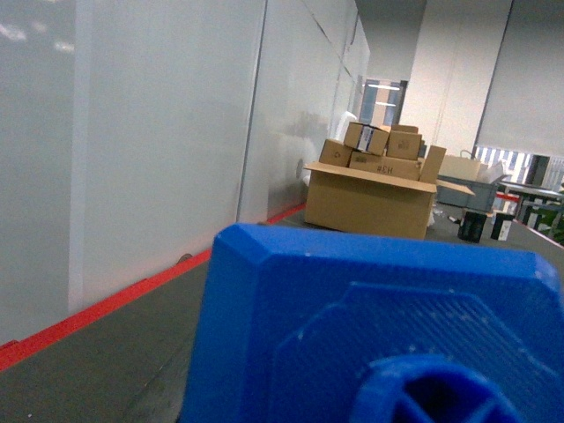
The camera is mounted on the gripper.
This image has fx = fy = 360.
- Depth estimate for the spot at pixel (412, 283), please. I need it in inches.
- It's 2.9 inches away.
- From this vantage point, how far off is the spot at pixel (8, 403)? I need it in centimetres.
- The spot at pixel (8, 403) sits about 41.2 centimetres away.
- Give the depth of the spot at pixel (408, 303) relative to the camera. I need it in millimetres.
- Around 72 millimetres.
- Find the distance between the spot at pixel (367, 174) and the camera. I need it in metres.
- Somewhere near 1.333 metres.
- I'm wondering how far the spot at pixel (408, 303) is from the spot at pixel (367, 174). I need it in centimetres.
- Looks like 130.2 centimetres.
